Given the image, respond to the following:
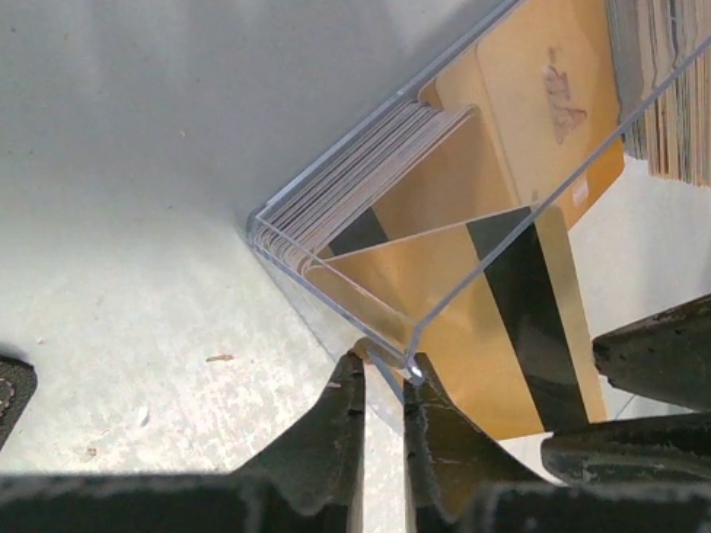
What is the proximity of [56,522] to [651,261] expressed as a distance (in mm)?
303

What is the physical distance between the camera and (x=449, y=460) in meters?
0.08

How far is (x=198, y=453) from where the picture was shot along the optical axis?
0.17 metres

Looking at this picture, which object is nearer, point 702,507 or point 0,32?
point 702,507

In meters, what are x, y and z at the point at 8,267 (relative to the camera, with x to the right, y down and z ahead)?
(-0.067, 0.000, 0.125)

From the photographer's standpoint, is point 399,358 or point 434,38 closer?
point 399,358

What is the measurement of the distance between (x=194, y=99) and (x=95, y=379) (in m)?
0.07

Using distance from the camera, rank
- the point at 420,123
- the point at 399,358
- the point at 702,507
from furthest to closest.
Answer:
the point at 420,123 → the point at 399,358 → the point at 702,507

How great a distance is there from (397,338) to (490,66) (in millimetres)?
86

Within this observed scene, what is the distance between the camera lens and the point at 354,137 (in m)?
0.16

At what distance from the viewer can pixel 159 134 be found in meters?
0.13

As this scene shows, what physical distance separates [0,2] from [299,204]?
6.8 centimetres

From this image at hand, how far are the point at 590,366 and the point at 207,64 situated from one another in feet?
0.39

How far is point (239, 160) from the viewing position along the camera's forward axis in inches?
5.72

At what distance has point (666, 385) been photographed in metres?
0.14

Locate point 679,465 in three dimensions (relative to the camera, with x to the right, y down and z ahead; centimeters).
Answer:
(5.6, 3.5, 10.4)

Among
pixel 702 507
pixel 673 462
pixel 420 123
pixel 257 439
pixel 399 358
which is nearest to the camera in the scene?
pixel 702 507

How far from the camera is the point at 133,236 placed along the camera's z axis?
0.450 ft

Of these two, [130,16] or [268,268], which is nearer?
[130,16]

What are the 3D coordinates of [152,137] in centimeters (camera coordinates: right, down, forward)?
(-4.1, -2.6, 13.2)

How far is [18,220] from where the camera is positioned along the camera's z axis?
0.12 m

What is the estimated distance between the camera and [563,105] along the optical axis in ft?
0.65
